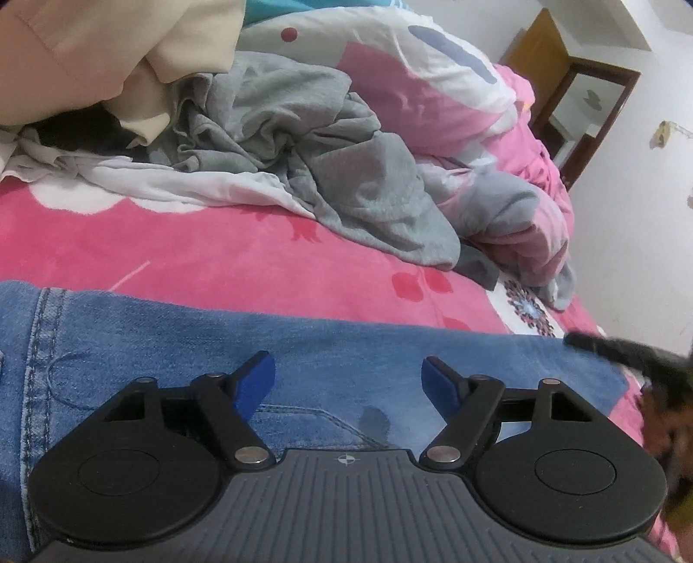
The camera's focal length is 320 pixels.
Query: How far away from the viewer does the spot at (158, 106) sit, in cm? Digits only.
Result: 21.4
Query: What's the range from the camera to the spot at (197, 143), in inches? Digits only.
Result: 10.0
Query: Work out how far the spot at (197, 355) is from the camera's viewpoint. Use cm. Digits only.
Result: 13.1
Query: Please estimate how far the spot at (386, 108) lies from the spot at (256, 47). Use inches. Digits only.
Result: 7.5
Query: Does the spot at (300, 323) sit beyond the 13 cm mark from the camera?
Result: yes
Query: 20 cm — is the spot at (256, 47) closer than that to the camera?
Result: no
